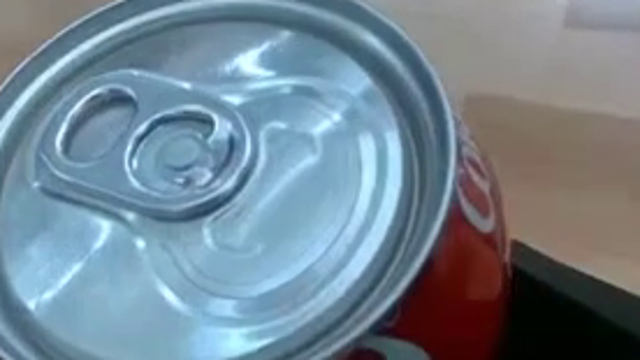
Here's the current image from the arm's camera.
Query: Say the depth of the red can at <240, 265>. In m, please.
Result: 0.077 meters.
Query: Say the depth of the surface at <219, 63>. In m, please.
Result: 0.091 meters.
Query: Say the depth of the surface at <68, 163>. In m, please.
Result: 0.082 meters.
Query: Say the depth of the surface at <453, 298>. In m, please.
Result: 0.082 meters.
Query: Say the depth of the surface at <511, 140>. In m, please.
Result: 0.205 meters.
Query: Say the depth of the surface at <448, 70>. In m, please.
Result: 0.220 meters.
